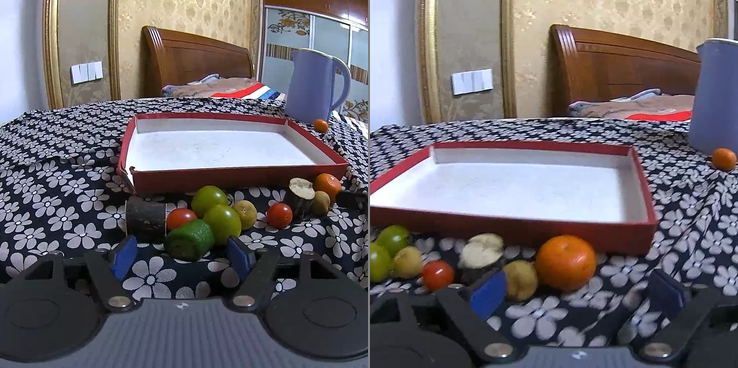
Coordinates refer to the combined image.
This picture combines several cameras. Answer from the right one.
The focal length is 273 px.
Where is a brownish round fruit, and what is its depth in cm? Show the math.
Location: (521, 279)
Opposite edges: (519, 260), (523, 301)
Apparent span = √((523 − 519)² + (301 − 260)²) = 41 px
True span ≈ 2.9 cm
Depth = focal length × true span / apparent span = 273 × 2.9 / 41 = 19.3 cm
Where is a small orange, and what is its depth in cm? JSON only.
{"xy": [724, 158], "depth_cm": 39.5}
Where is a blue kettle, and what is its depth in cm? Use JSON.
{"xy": [732, 99], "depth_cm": 41.9}
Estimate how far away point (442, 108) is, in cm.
94.1
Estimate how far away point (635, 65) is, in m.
1.477
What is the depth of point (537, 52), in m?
1.147
